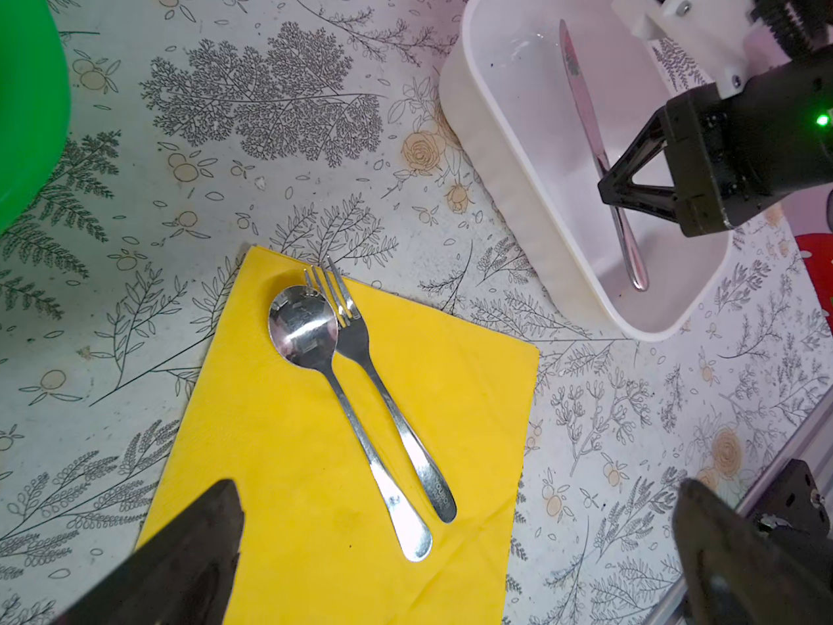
Question: A vertical partition drawn in the image halfway between the fork seen at column 356, row 342 and the knife seen at column 581, row 97 splits the picture in two. Which part holds the fork seen at column 356, row 342: right or left?
(A) right
(B) left
Answer: B

Question: From the camera's angle, does the spoon seen at column 302, row 328 head right if it's pushed away from the knife seen at column 581, row 97?
(A) no
(B) yes
Answer: A

Question: With a depth crop keeping only points closer than some threshold, which of the knife seen at column 581, row 97 or the spoon seen at column 302, row 328 could be kept while the other is removed?
(A) the spoon
(B) the knife
Answer: A

